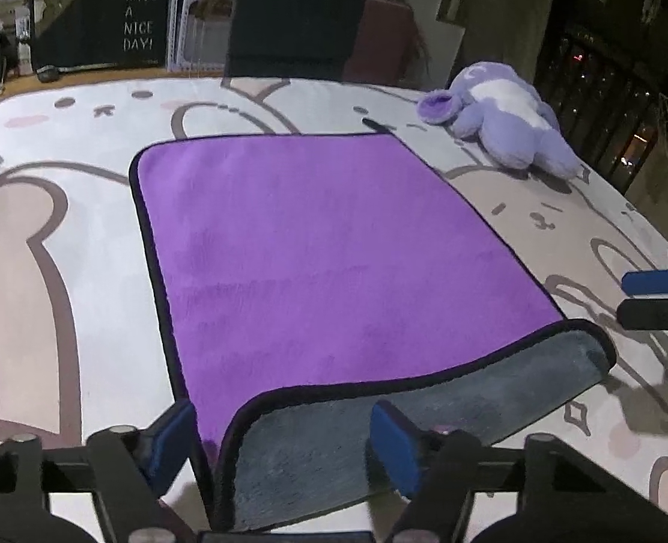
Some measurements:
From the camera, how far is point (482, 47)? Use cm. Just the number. 277.4
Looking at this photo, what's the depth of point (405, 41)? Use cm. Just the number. 192.0
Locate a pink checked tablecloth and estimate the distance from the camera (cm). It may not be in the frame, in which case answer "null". null
